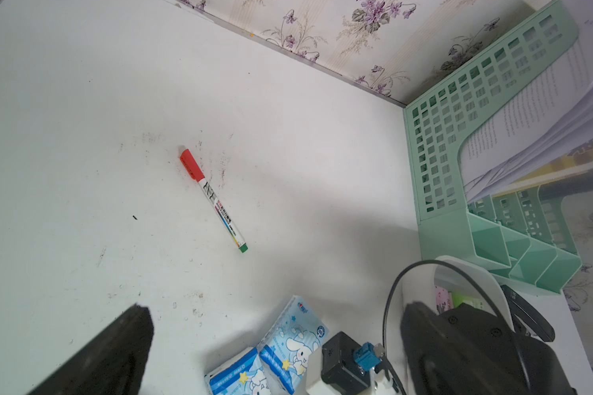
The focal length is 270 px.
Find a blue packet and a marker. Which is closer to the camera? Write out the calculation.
Blue packet: at (295, 335), depth: about 29.7 cm
Marker: at (187, 157), depth: about 34.1 cm
Compare the depths: 29.7 < 34.1
Answer: blue packet
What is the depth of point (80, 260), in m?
0.265
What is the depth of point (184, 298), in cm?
29.0
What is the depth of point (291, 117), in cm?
45.6
